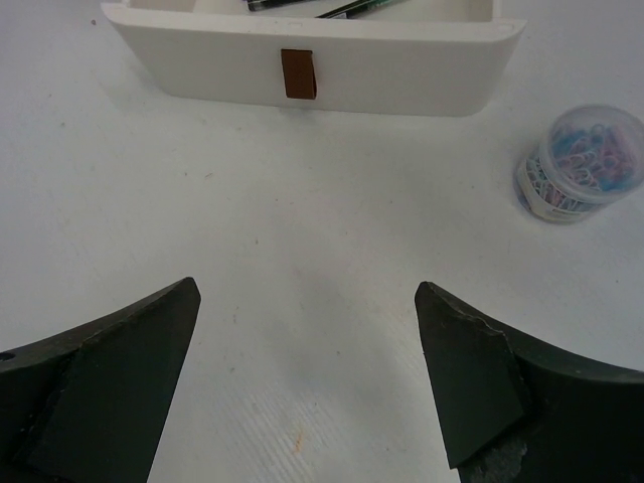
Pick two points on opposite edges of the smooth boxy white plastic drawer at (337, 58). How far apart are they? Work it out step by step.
Actual size ≈ 25.6 cm
Endpoints: (138, 58), (509, 58)
Size in pixels = 509 - 138 = 371 px
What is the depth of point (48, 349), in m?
0.08
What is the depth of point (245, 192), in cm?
29.6
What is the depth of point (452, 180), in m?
0.28
